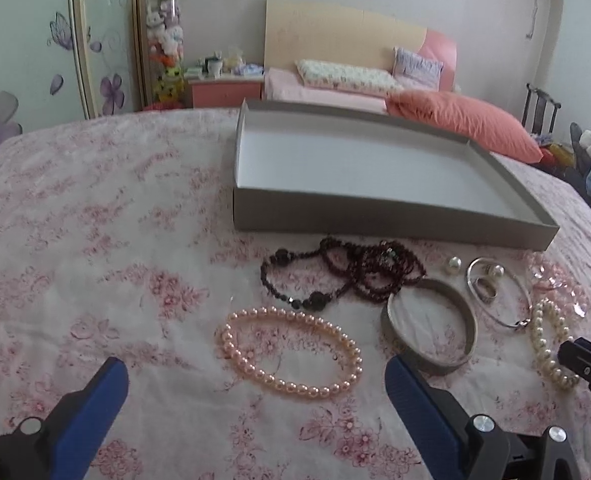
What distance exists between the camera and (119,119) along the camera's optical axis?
37.0 centimetres

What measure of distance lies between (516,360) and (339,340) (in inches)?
5.02

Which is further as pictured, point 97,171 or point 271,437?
point 97,171

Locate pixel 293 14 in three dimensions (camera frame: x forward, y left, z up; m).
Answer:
(1.676, -0.041, 1.521)

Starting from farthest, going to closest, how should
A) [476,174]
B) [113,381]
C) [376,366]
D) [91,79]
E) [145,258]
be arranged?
1. [91,79]
2. [476,174]
3. [145,258]
4. [376,366]
5. [113,381]

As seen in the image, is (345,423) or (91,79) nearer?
(345,423)

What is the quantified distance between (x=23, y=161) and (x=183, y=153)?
0.766ft

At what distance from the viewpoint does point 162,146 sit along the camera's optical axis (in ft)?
0.985

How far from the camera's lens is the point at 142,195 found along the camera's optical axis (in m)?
0.228

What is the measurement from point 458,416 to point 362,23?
2.345 metres

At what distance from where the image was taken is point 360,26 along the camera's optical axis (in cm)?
176.1

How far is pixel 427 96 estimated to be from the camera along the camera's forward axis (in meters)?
1.187

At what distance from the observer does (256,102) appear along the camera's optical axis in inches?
13.37

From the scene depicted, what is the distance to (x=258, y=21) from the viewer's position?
5.670 ft

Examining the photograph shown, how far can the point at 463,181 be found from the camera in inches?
12.93

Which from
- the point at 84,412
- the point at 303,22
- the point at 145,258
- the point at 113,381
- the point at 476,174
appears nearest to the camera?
the point at 84,412

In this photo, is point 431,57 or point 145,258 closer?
point 145,258

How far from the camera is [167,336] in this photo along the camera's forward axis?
141 millimetres

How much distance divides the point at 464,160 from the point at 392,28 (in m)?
2.048

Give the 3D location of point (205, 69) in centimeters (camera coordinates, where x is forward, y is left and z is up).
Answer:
(174.1, 54.0, 112.5)

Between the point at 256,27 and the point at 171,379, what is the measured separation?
7.375 ft

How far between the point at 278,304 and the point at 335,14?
223.1cm

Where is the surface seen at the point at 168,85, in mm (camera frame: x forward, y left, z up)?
(1739, 792, 1045)
